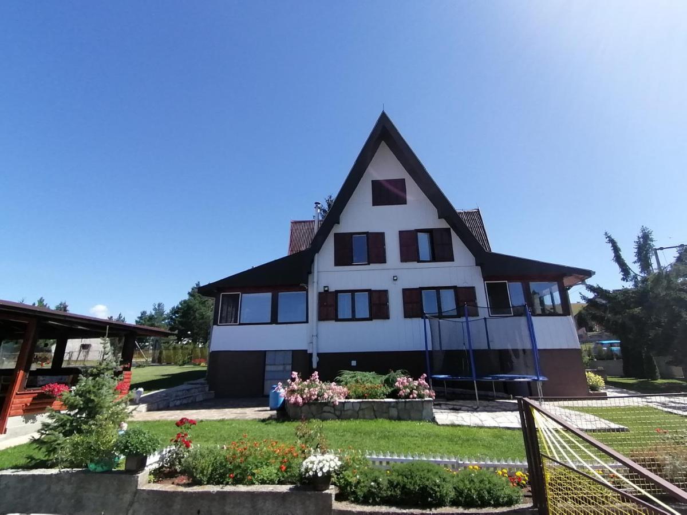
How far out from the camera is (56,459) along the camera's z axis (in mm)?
5516

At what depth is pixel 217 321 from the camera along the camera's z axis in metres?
15.0

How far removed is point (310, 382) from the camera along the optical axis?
10.4 metres

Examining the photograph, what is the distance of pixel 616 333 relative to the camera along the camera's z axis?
22.8 metres

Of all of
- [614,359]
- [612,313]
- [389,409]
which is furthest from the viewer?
[614,359]

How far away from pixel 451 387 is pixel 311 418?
6626 millimetres

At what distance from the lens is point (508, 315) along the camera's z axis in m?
14.2

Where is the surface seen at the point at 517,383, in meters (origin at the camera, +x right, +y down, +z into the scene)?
(6.78, 4.91, 13.25)

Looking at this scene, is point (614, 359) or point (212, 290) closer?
point (212, 290)

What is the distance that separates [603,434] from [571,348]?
7.20 m

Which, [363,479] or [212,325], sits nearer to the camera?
[363,479]

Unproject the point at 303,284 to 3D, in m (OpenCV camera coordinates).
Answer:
(-1.75, 1.17, 14.95)

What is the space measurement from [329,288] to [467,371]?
6.41 m

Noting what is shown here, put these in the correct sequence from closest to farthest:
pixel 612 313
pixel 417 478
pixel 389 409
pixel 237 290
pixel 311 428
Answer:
pixel 417 478
pixel 311 428
pixel 389 409
pixel 237 290
pixel 612 313

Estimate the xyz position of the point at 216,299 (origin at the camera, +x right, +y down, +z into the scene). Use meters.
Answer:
(-5.77, 1.91, 15.50)

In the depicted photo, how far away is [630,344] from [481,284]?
16162mm

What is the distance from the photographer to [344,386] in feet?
35.8

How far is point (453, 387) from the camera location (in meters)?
13.7

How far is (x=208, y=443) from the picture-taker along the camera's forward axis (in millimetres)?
6938

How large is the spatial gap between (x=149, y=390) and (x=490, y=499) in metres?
15.1

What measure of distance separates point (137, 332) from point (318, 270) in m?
7.84

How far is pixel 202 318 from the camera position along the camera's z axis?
45281 millimetres

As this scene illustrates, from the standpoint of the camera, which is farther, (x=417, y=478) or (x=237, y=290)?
(x=237, y=290)
